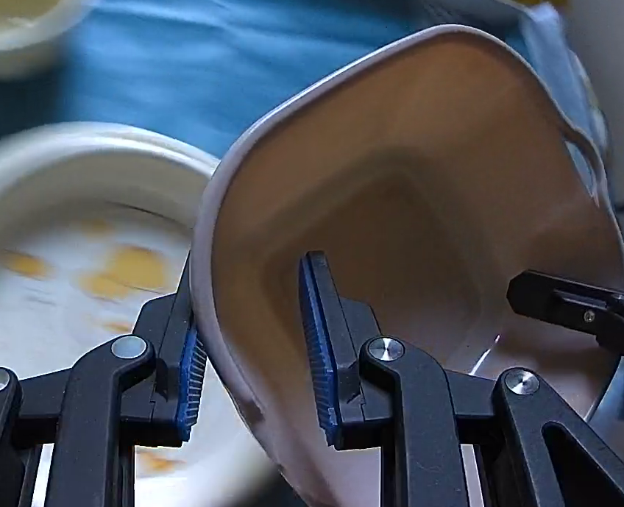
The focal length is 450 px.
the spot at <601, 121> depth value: 29.0 inches
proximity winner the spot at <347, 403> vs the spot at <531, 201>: the spot at <347, 403>
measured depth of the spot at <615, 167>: 34.4 inches
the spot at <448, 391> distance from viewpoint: 3.0 inches
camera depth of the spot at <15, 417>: 2.5 inches
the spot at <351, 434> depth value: 2.9 inches
